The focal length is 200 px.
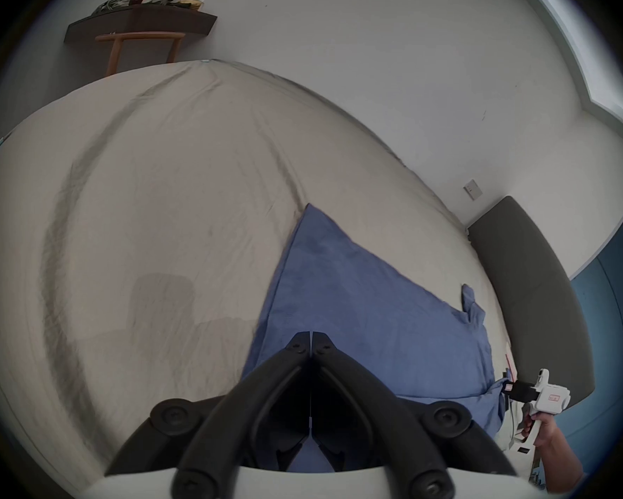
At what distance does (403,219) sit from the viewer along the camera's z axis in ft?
1.506

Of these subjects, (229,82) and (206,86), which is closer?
(206,86)

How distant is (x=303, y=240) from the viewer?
0.720 ft

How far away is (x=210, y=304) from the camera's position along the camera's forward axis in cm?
13.3

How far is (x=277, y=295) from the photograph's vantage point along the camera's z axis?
0.548 feet

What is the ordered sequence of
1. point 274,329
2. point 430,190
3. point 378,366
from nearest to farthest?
point 274,329 < point 378,366 < point 430,190

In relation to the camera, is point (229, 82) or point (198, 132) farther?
point (229, 82)

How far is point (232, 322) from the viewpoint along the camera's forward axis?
13.5cm

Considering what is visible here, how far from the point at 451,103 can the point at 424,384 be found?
1309 millimetres

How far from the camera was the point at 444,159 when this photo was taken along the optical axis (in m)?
0.999

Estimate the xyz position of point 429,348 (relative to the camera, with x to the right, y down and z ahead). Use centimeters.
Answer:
(17.4, 14.6, 23.9)

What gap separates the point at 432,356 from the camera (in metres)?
0.233

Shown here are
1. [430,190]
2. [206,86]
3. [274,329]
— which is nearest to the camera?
[274,329]

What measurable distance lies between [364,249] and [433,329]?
182mm

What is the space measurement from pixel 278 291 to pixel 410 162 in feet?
4.098

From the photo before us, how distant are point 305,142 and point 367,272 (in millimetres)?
314

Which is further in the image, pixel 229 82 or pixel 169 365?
pixel 229 82

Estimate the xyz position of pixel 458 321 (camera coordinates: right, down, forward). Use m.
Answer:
(0.324, 0.161, 0.345)

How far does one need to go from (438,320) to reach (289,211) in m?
0.311

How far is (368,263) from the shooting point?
0.265 metres

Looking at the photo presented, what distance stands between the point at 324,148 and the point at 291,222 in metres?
0.299

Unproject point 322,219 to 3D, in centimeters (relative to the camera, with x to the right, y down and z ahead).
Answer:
(1.5, -3.9, 25.8)

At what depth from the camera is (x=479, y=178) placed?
3.320 feet
